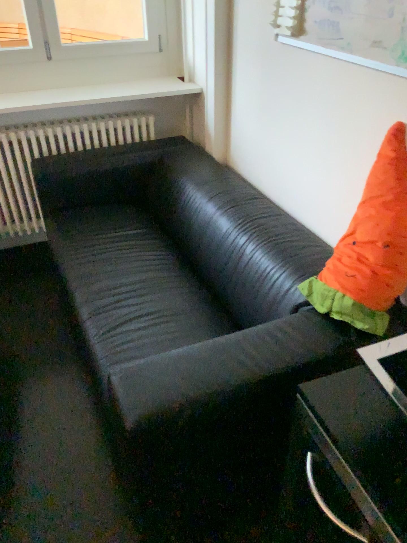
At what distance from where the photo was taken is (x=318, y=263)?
1479 millimetres

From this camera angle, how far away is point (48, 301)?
2.36 m

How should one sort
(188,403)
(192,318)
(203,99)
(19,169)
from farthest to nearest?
(19,169) → (203,99) → (192,318) → (188,403)

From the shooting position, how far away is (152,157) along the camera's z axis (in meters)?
2.39

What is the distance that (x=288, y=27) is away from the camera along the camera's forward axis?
1.53 m

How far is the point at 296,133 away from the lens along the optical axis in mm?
1669

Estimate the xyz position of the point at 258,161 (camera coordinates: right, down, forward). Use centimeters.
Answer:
(25, -47, 201)

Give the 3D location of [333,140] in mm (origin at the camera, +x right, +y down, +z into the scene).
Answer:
(426, -411, 1470)

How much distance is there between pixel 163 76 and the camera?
264cm

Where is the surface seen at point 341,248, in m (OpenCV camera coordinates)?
(0.40, -0.05, 1.29)

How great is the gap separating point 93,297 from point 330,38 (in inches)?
46.8

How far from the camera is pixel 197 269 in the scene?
1.92 metres

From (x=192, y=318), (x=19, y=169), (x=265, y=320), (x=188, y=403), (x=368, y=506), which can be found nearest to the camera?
(x=368, y=506)

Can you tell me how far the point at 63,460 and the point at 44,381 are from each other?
40 cm

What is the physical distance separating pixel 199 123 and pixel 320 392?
224 centimetres

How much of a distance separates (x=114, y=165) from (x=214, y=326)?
45.2 inches

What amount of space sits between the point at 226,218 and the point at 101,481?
106cm

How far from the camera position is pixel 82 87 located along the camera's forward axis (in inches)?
97.6

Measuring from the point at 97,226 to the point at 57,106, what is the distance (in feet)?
2.19

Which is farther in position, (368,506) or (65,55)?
(65,55)

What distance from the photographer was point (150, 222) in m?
2.26

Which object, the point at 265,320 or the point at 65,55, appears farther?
the point at 65,55

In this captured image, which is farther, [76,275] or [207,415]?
[76,275]
